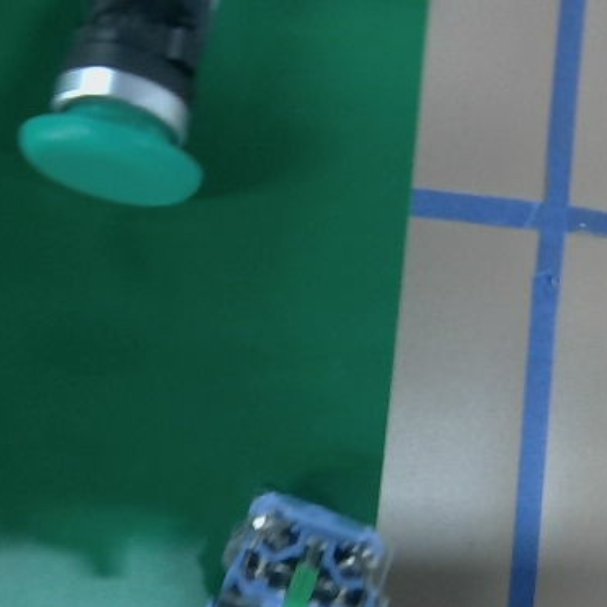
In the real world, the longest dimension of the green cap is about 3.8 cm.
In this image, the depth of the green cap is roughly 15.4 cm.
